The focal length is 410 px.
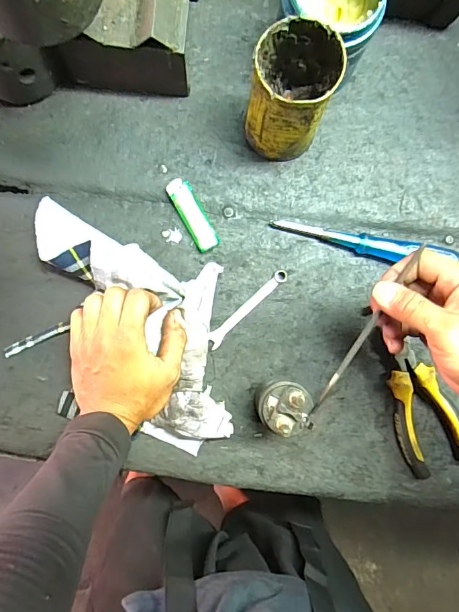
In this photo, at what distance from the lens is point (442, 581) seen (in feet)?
4.155

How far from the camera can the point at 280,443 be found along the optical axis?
0.432 meters

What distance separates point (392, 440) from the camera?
0.428m

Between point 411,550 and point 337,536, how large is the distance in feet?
0.802

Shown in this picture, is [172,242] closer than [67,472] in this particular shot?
No

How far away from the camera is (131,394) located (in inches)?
14.82

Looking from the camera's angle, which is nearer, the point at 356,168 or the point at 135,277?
the point at 135,277

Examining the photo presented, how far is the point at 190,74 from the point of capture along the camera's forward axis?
1.464 ft

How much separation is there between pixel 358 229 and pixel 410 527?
122.9cm

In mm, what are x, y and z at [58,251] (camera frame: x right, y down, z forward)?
(-170, -53, 407)

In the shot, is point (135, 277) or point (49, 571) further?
point (135, 277)

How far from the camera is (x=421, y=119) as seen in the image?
45.6cm

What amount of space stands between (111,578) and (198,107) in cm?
59.1

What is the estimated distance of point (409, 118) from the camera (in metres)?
0.455

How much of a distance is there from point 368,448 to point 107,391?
10.73 inches

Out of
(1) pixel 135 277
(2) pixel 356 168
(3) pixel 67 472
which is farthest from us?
(2) pixel 356 168

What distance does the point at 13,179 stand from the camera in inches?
17.39

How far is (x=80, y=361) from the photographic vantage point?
15.38 inches

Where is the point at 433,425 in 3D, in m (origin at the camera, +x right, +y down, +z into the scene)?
(0.214, 0.126, 0.431)

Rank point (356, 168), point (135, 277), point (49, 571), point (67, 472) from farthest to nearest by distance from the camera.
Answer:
point (356, 168) → point (135, 277) → point (67, 472) → point (49, 571)

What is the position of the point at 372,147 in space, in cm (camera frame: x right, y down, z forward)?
(15.6, -17.3, 45.0)

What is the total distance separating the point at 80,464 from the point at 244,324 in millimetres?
204

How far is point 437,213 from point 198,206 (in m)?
0.261
